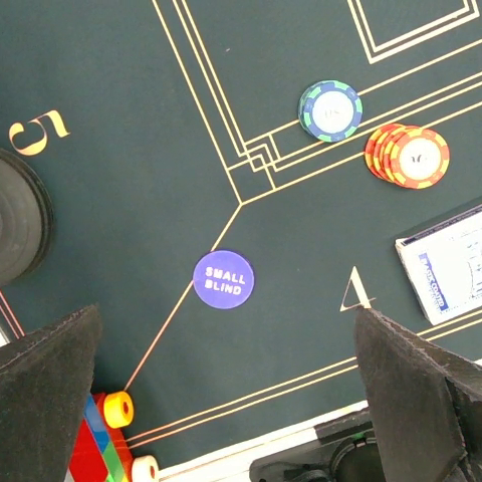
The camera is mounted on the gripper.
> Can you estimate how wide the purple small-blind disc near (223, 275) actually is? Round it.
5 cm
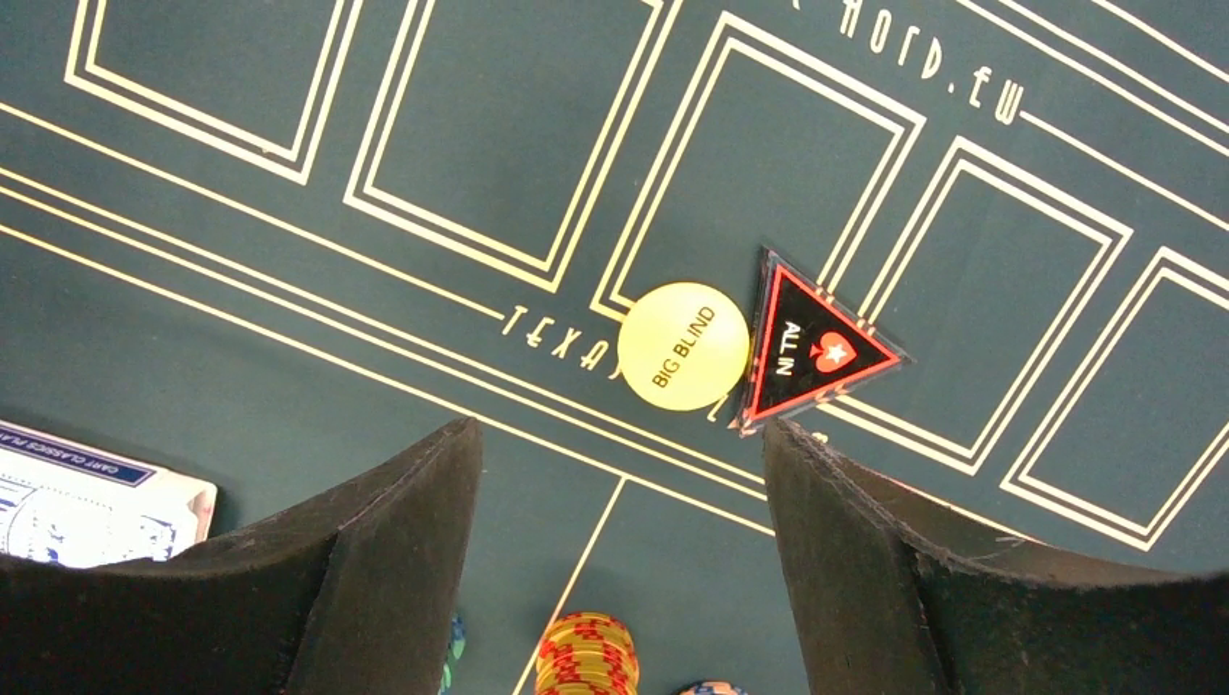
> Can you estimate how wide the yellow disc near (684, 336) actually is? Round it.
5 cm
